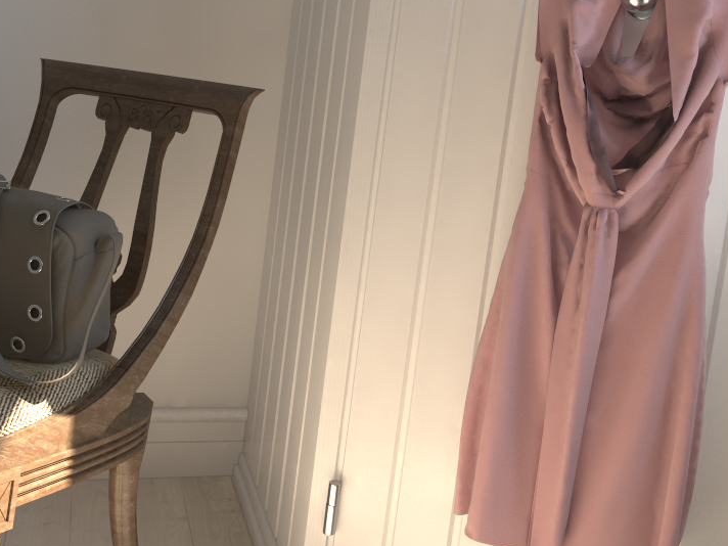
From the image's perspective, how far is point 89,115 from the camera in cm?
188

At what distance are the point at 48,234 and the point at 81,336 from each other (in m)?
0.16

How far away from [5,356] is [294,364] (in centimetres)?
55

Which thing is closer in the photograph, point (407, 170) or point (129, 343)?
point (407, 170)

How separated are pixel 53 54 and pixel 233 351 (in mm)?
743

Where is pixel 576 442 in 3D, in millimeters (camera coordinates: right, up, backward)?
(291, -231, -1248)

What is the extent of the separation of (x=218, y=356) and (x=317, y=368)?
585 mm

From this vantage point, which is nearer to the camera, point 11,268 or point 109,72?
point 11,268

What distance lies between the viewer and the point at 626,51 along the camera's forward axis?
1198 millimetres

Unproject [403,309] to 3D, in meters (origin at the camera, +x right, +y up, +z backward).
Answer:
(0.06, -0.06, -1.41)

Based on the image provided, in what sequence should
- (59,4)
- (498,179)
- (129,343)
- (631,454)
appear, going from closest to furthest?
(631,454) < (498,179) < (59,4) < (129,343)

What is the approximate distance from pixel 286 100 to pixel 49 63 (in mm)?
502

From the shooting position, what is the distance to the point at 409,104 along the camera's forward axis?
53.7 inches

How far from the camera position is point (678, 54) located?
1.13 meters

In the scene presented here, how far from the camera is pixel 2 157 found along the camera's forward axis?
1.86 meters

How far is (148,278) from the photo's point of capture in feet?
6.54

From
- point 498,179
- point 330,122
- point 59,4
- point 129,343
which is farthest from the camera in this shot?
point 129,343

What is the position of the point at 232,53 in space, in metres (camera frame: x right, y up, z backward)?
(-0.28, 0.47, -1.93)

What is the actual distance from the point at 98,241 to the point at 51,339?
0.47 feet

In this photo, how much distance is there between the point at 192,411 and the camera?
6.80 feet

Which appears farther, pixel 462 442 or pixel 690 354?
pixel 462 442

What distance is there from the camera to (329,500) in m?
1.50

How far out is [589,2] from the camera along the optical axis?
3.74ft
